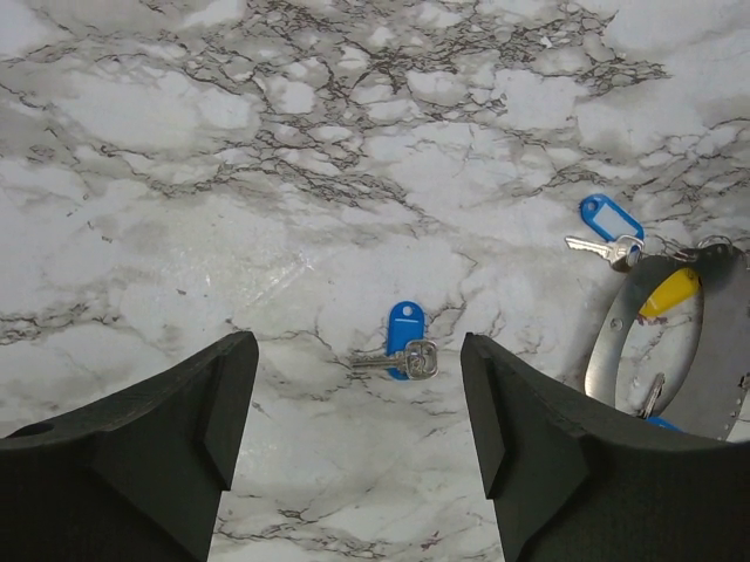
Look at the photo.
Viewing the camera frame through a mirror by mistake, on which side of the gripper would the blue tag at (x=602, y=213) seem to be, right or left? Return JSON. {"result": "left"}
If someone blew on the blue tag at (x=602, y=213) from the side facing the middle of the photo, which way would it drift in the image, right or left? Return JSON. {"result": "right"}
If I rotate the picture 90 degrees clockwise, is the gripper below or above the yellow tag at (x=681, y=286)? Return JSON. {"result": "above"}
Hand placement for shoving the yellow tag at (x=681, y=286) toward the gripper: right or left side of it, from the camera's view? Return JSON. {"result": "right"}
